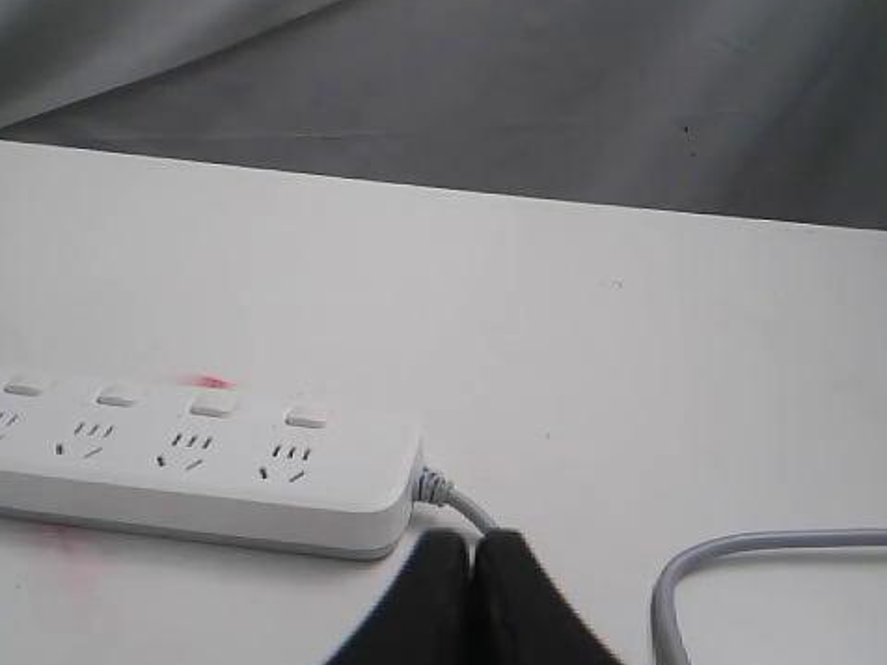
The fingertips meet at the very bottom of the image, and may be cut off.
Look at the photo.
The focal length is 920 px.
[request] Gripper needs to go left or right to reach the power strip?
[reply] left
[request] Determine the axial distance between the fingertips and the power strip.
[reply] 24.4 centimeters
